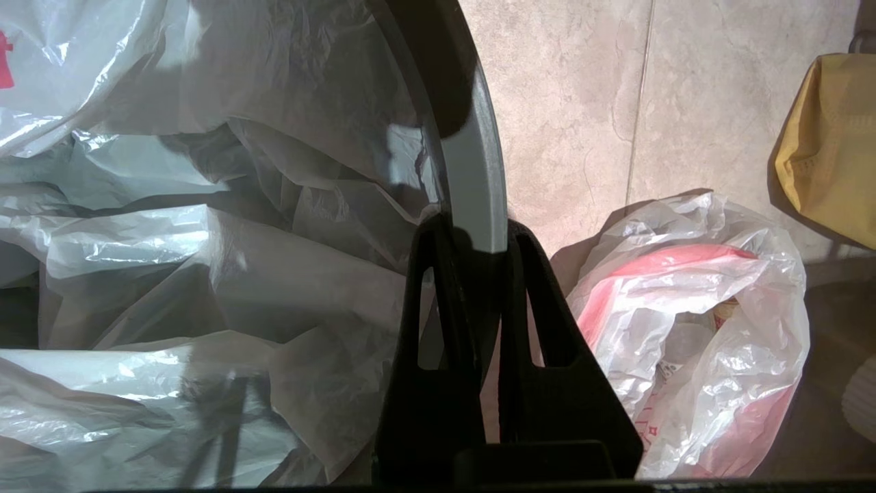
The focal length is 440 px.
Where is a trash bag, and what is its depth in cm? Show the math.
Position in the image: (686, 296)
Opposite edges: (653, 203), (757, 463)
Size in pixels = sqrt((757 - 653)^2 + (463 - 203)^2) = 280 px
Physical size: about 22.9 cm
Depth = focal length * physical size / size in pixels = 440 * 22.9 / 280 = 36.0 cm
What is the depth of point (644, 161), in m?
0.420
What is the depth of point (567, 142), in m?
0.396
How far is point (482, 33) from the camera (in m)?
0.345
